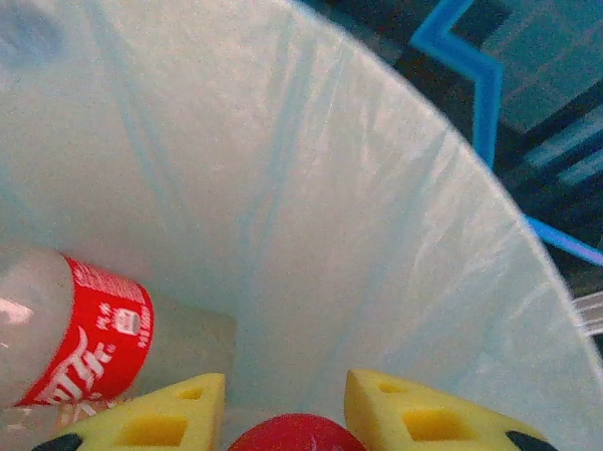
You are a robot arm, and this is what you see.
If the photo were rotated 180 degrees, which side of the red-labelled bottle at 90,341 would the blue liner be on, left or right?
left

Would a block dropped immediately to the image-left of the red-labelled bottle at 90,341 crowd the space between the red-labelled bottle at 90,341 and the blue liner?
no

